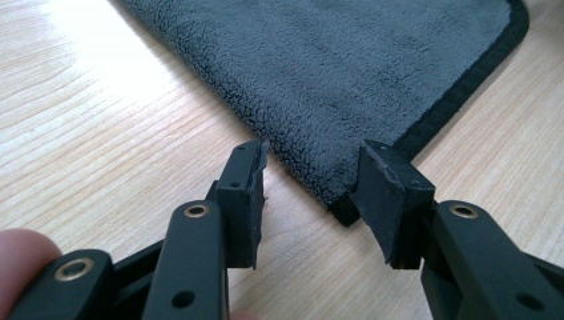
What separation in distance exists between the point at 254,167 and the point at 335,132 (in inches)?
1.74

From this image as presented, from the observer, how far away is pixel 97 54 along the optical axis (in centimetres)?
15.4

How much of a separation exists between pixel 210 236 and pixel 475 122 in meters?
0.142

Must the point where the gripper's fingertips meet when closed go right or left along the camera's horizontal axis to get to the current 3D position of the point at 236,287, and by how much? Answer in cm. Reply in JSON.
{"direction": "left", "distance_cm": 2.6}

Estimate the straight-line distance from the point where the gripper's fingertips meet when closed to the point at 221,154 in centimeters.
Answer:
4.0

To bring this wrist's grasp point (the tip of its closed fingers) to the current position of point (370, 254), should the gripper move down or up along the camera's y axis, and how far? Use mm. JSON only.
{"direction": "down", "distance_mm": 28}

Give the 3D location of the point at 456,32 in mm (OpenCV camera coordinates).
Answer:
(104, -75, 169)

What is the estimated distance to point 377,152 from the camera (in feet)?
0.289

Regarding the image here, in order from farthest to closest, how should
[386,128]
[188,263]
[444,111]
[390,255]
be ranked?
1. [444,111]
2. [386,128]
3. [390,255]
4. [188,263]

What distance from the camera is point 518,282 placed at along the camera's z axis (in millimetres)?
50

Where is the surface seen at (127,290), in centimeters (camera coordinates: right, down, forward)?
(-3.2, 2.7, 6.0)

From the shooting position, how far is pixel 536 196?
12.2cm

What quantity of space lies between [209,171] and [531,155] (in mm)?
147

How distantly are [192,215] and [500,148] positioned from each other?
0.465 ft

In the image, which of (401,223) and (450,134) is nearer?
(401,223)

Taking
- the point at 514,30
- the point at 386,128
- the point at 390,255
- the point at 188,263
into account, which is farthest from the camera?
the point at 514,30

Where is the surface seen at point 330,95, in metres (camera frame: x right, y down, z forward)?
(0.022, -0.029, 0.129)

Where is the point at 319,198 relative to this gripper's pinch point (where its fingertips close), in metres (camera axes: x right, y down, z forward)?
(0.003, 0.007, -0.009)

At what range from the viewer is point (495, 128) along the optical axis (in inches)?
5.52

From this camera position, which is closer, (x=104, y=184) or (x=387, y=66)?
(x=104, y=184)

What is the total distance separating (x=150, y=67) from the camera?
15.1cm

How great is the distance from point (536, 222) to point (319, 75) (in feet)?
0.359

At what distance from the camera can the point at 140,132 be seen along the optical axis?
129 millimetres

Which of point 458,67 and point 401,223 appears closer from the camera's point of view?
point 401,223

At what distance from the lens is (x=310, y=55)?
147mm

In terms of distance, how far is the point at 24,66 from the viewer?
147mm

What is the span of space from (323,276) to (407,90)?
94 mm
